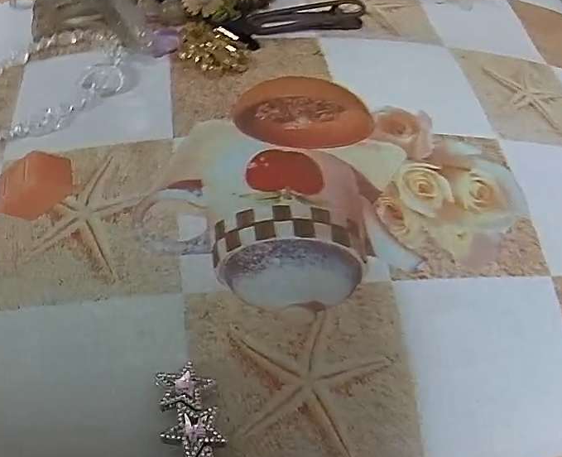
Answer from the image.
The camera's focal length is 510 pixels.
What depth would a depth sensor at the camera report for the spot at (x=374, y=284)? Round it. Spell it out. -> Sixteen centimetres
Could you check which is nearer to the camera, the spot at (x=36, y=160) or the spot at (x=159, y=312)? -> The spot at (x=159, y=312)
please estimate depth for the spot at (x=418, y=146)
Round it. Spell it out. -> Twenty centimetres
